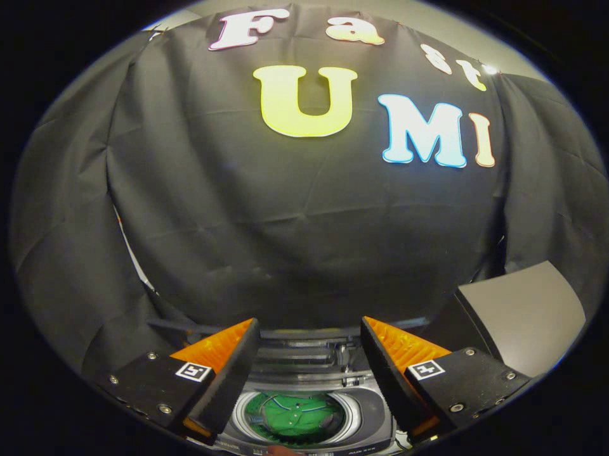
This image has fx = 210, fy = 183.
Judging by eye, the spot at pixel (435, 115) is 533 millimeters from the camera.
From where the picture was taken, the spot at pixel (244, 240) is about 643 millimeters away.
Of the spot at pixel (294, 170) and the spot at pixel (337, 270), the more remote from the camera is the spot at pixel (337, 270).
